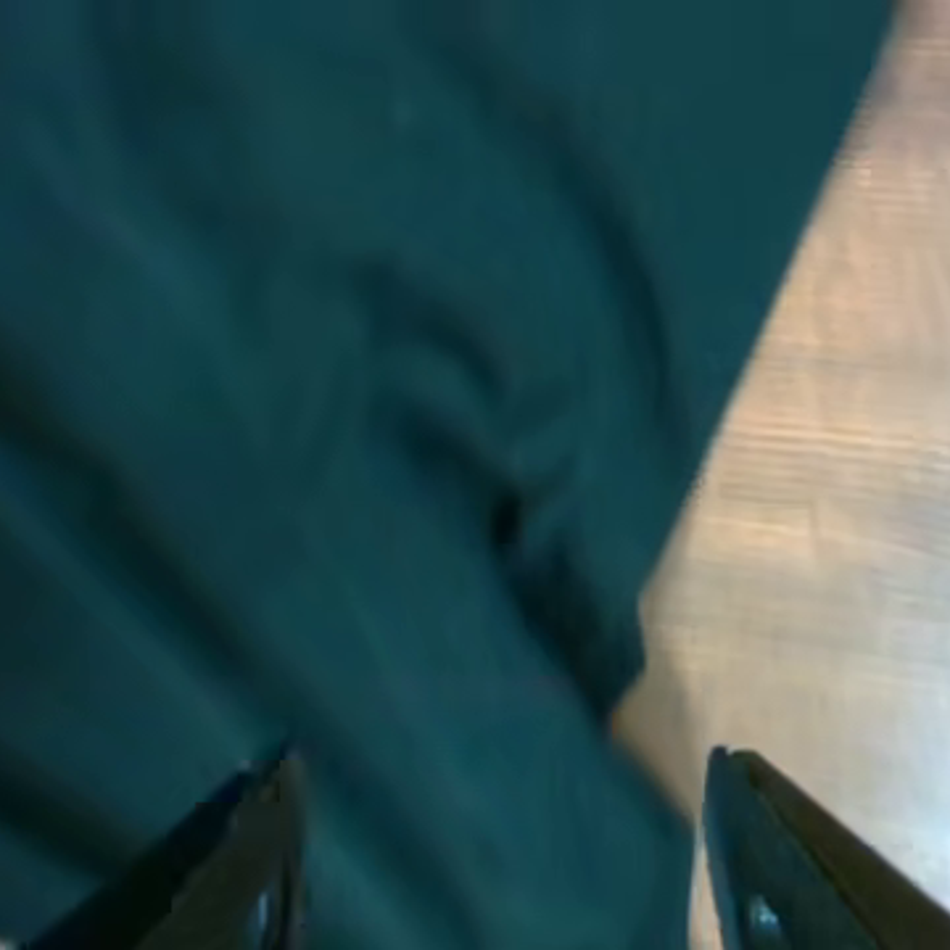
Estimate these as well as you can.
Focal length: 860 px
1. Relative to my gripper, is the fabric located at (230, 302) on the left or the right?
left
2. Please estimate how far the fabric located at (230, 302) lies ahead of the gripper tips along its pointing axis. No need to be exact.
about 0.16 m
